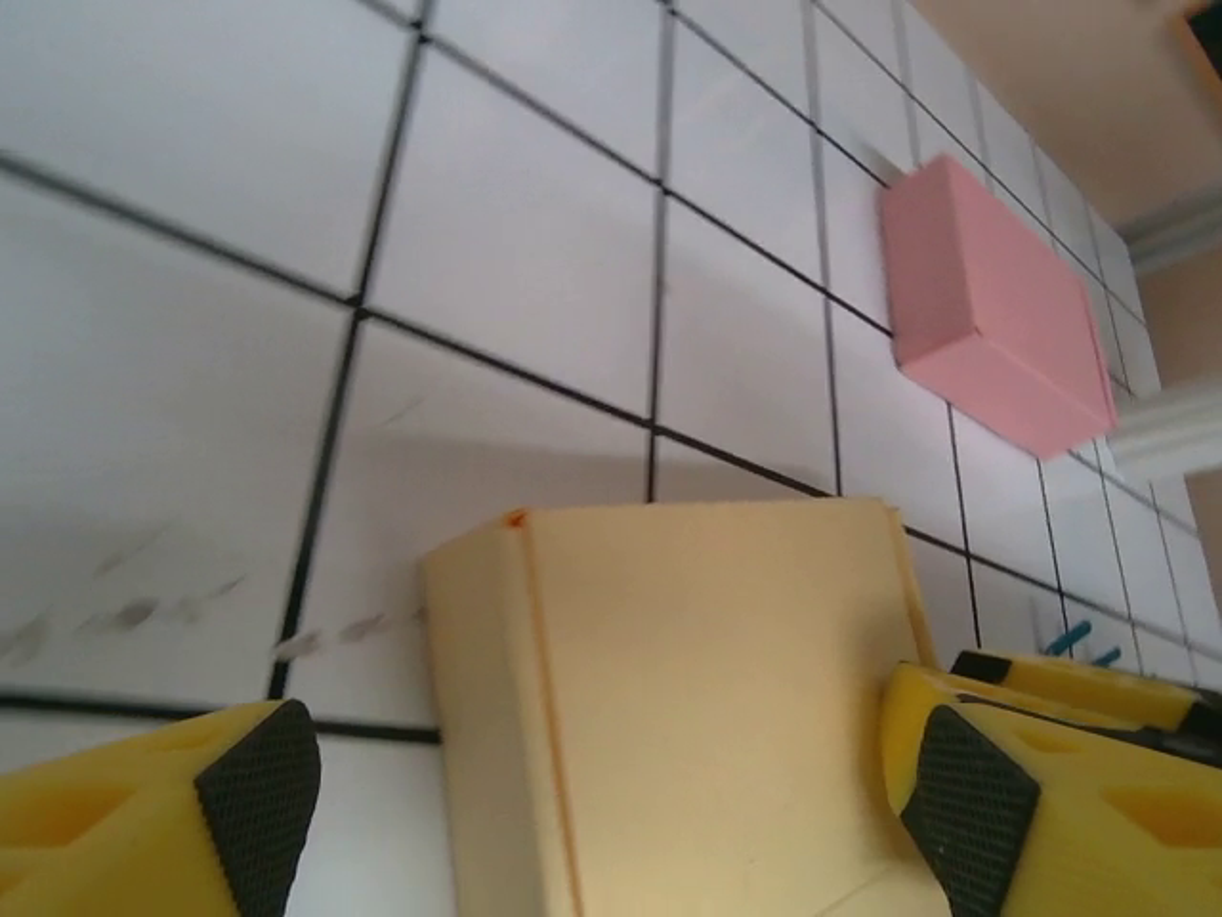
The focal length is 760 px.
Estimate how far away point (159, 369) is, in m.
0.16
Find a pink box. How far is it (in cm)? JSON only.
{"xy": [995, 329], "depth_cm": 34.5}
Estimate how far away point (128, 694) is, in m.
0.14
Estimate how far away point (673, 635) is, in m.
0.17
